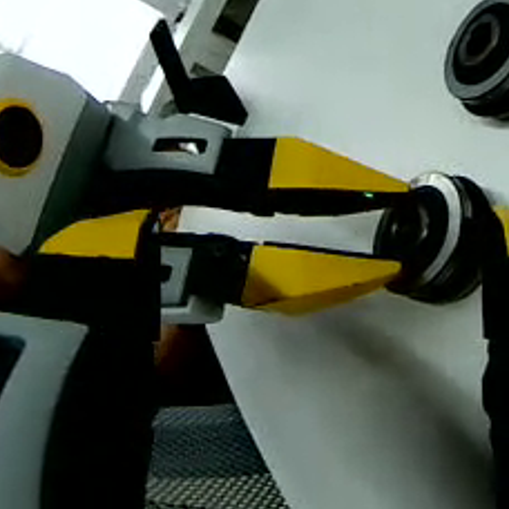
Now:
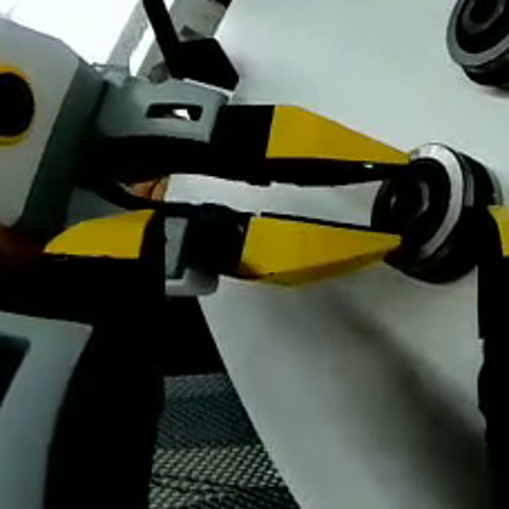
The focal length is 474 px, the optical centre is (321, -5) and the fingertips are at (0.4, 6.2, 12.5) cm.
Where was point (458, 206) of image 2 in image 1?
[456, 232]
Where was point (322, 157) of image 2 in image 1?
[324, 187]
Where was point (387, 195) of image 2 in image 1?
[388, 223]
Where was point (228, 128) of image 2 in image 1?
[232, 160]
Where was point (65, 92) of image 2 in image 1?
[73, 126]
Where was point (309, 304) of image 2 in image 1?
[314, 332]
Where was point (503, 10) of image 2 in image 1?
[497, 42]
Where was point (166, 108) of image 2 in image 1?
[172, 142]
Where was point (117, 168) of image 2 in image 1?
[124, 200]
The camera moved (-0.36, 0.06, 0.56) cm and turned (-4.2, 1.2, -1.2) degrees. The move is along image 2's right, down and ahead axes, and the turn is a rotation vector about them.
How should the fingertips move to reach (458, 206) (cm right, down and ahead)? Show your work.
In image 1: (456, 232)
Lens distortion: too large to triangulate
Depth by eye: about 11.7 cm
Right of the camera: about 3.7 cm
Down from the camera: about 5.8 cm
From the fingertips = (right, down, depth) - fingertips = (3.7, 5.8, 11.7) - (0.4, 6.2, 12.5) = (3.3, -0.4, -0.8) cm
Between the fingers? maybe
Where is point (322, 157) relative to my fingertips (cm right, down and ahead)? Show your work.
In image 1: (324, 187)
Lens distortion: large, but it has little effect on this depth
With the camera's turn undone = (324, 187) rotated by (4.2, -1.2, 1.2) degrees = (311, 148)
Shift in x = 311 - 322 = -11 px
Pixels from centre = 311 - 321 = -10 px
Depth = (focal length * move right - pixels from centre * move ahead) / shift = (474 * (-0.36) - (-10) * 0.56) / (-11) = (-170.64 - (-5.6)) / (-11) = -165.04 / (-11) = 15.0 cm
Right of the camera: about 0.0 cm
Down from the camera: about 5.3 cm
From the fingertips = (right, down, depth) - fingertips = (0.0, 5.3, 15.0) - (0.4, 6.2, 12.5) = (-0.4, -0.9, 2.5) cm
Between the fingers? no
